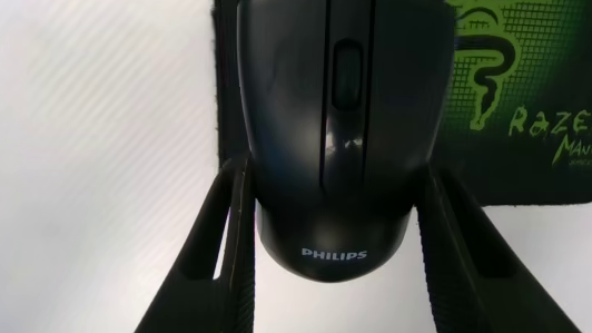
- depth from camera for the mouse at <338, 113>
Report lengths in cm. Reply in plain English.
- Roughly 9.8 centimeters from the viewpoint.
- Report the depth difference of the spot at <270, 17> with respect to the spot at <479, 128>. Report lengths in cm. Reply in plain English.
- Estimated -13.0 centimeters.
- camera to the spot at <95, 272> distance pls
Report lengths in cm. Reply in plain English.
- The depth is 23.1 centimeters.
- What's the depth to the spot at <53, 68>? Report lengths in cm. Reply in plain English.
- It's about 19.1 centimeters away.
